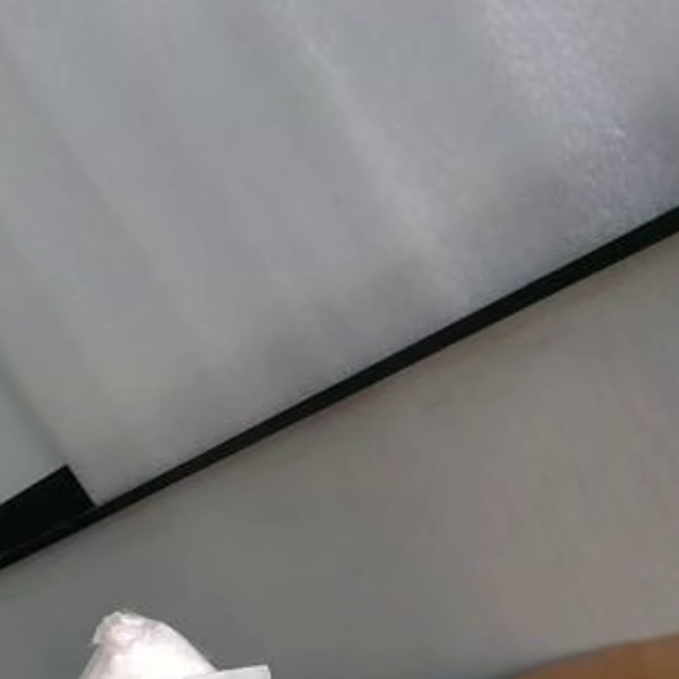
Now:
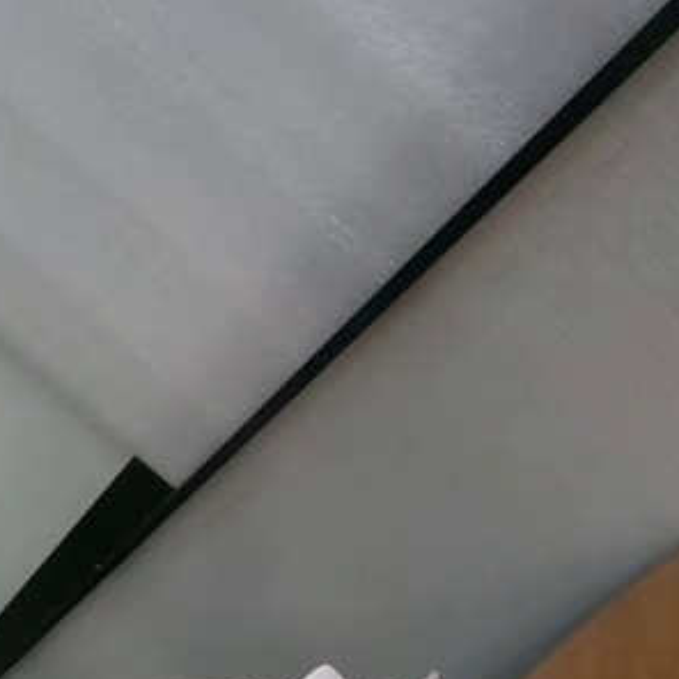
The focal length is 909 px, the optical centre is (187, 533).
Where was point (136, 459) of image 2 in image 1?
[66, 468]
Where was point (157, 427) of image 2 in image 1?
[95, 445]
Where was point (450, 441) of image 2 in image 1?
[352, 532]
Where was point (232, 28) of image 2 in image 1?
[272, 133]
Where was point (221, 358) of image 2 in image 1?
[174, 403]
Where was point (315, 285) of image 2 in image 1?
[276, 366]
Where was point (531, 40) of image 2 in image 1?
[509, 229]
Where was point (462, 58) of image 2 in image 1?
[451, 224]
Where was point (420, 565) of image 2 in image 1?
[295, 633]
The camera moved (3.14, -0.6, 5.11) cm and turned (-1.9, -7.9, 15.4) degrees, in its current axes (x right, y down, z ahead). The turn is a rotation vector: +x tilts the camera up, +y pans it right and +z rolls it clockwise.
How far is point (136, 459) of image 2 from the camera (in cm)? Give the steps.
Match in image 1: (66, 468)
Lens distortion: small
Without the rotation = (66, 468) rotated by (1.9, 7.9, -15.4) degrees = (174, 456)
Parallax in x = 174 - 136 = 38 px
Pixels from centre = 174 - 187 = -13 px
Depth = (focal length × move right - pixels from centre × move ahead) / parallax = (909 × 3.14 - (-13) × 5.11) / 38 = (2854.26 - (-66.43)) / 38 = 2920.69 / 38 = 76.9 cm
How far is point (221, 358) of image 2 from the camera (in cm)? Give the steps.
Match in image 1: (174, 403)
Lens distortion: small
Without the rotation = (174, 403) rotated by (1.9, 7.9, -15.4) degrees = (260, 363)
Parallax in x = 260 - 221 = 39 px
Pixels from centre = 260 - 187 = 73 px
Depth = (focal length × move right - pixels from centre × move ahead) / parallax = (909 × 3.14 - 73 × 5.11) / 39 = (2854.26 - 373.03) / 39 = 2481.23 / 39 = 63.6 cm
